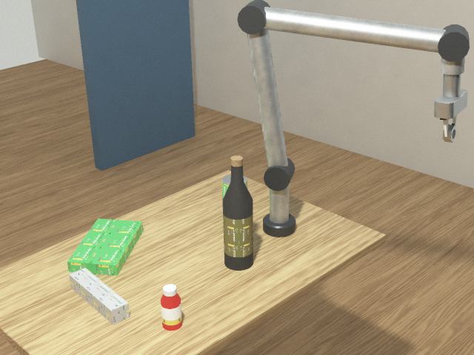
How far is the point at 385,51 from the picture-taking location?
4109 mm

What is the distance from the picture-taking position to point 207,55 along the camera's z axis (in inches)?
201.83

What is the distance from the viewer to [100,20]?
399.4 cm

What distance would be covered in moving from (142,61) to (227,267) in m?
2.689

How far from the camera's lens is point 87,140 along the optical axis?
4.778 metres

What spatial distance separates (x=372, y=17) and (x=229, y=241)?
8.749 feet

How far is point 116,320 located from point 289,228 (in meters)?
0.571

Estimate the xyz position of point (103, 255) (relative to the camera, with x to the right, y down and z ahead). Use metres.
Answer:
(-0.348, 0.203, 1.842)

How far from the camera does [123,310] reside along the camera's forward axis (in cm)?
163.3

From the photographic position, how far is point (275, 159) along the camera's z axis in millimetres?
1889

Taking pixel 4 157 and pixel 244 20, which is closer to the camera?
pixel 244 20

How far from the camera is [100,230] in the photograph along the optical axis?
1962mm

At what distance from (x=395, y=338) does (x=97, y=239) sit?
4.734 feet

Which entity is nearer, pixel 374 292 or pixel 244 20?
pixel 244 20

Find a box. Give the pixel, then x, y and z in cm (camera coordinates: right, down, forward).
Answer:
(99, 296), at (-32.3, 27.9, 166.2)

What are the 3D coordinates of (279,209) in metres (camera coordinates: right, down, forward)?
(0.117, 0.089, 1.952)

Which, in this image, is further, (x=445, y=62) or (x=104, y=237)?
(x=104, y=237)

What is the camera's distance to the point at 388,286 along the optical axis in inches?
124.15
